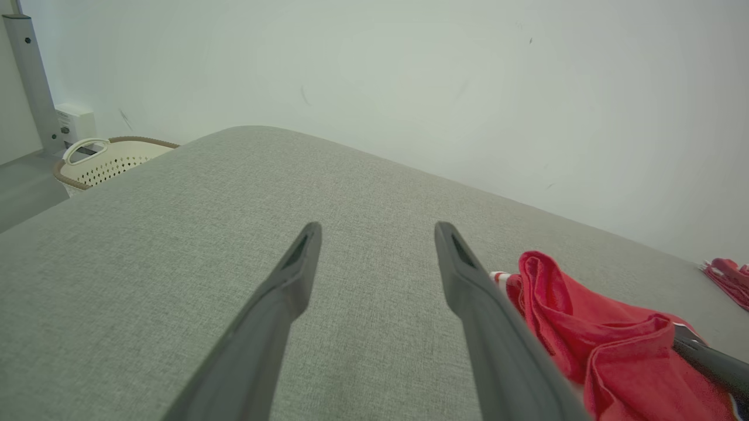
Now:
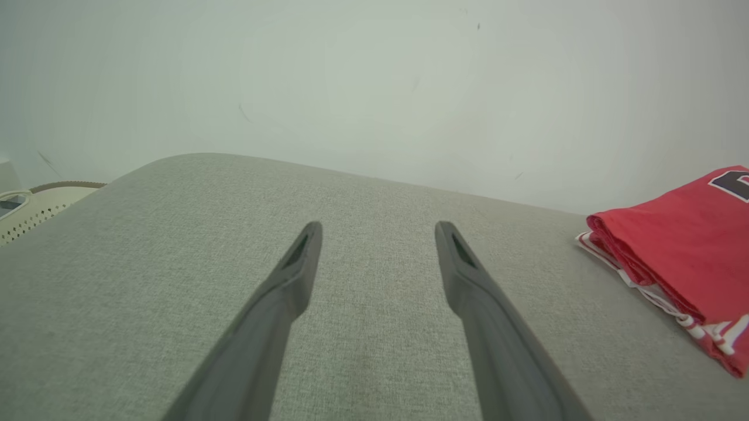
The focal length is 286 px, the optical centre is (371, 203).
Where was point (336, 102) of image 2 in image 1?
[386, 100]
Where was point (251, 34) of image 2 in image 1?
[323, 31]
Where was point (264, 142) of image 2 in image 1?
[316, 127]
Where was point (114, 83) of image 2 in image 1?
[197, 58]
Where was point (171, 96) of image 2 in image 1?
[244, 75]
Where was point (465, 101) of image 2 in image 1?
[504, 114]
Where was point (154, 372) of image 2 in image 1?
[250, 274]
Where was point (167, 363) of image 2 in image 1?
[259, 270]
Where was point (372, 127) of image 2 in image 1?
[415, 127]
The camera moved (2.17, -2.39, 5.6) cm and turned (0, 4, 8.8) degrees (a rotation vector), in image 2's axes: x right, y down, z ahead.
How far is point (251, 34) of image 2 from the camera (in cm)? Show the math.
In image 1: (323, 31)
Lens distortion: small
Without the rotation = (323, 31) rotated by (0, -4, -8.8) degrees = (276, 39)
Disparity in x = 276 - 251 = 25 px
Pixels from centre = 276 - 371 = -95 px
Depth = (focal length * move right - pixels from centre * move ahead) / disparity = (286 * 2.17 - (-95) * 5.6) / 25 = (620.62 - (-532)) / 25 = 1152.62 / 25 = 46.1 cm
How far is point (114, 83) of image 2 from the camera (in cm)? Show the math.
In image 1: (197, 58)
Lens distortion: too large to triangulate
Depth: about 49.0 cm
